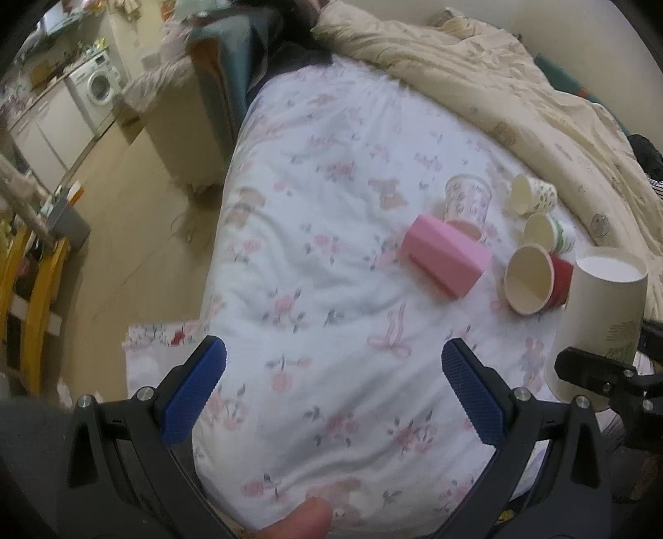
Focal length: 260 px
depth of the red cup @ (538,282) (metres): 0.234
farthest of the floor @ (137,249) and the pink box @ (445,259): floor
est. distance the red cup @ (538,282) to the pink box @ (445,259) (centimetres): 13.3
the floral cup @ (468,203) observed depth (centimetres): 27.7
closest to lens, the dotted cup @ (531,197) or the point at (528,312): point at (528,312)
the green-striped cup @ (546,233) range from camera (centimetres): 27.3
